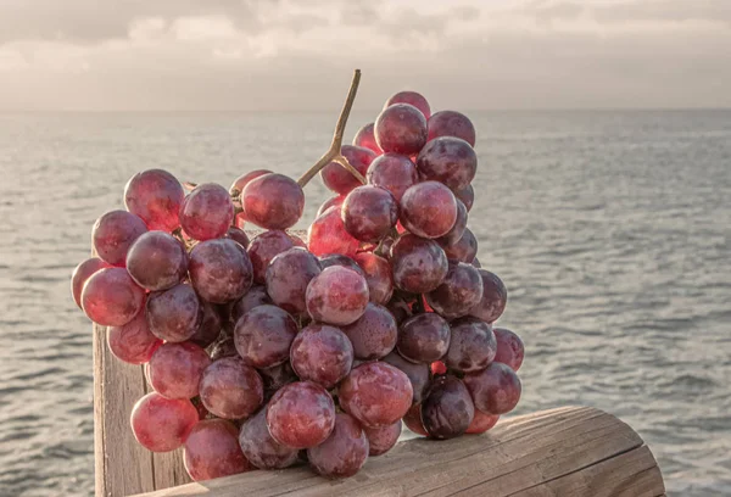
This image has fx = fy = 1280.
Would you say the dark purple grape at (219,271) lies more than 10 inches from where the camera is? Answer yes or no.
Yes.
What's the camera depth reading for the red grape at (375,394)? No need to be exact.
18 inches.
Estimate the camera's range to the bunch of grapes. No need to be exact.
18 inches.
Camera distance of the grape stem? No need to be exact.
20 inches.
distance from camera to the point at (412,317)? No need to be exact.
19 inches.
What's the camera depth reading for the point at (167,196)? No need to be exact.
19 inches.
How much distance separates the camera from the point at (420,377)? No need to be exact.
19 inches.
